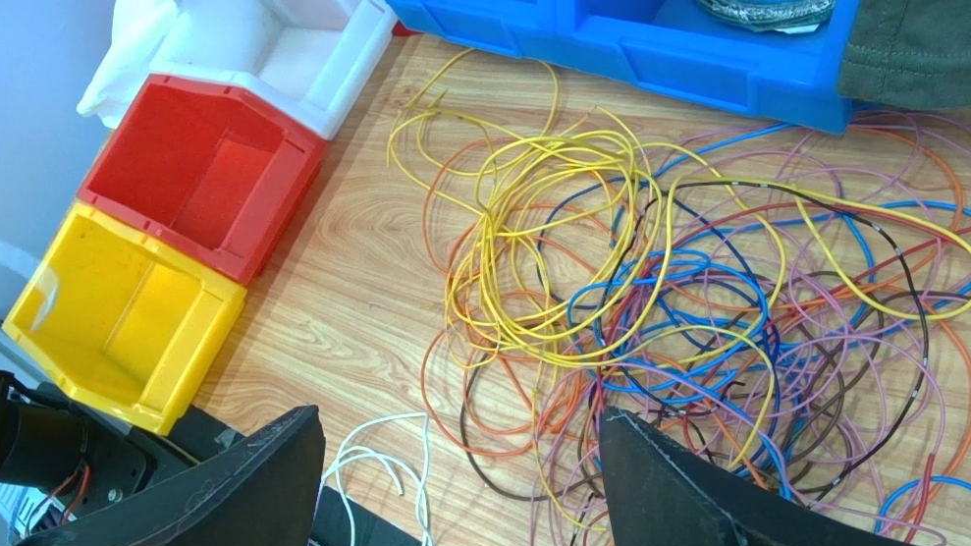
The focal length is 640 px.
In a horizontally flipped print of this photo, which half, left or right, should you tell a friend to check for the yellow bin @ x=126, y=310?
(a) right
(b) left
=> a
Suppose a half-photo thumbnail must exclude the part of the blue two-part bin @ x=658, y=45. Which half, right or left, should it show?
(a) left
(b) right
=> a
